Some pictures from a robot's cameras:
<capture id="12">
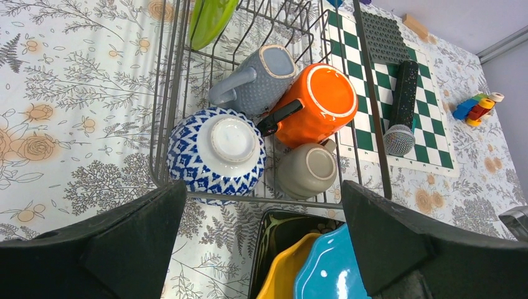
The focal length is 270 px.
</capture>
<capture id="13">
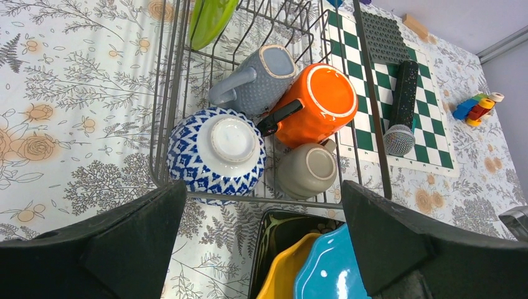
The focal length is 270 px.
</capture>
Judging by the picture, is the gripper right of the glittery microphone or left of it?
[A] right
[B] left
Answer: [B]
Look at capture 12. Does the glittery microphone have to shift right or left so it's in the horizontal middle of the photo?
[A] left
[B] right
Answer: [A]
